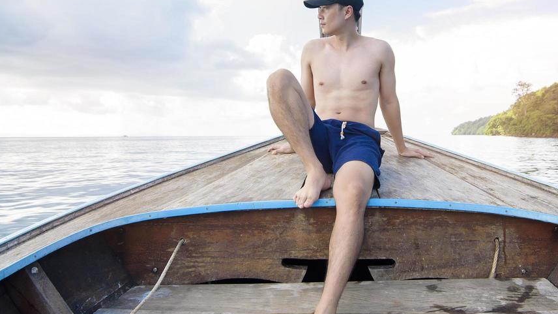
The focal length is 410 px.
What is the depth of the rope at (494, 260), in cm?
202.3
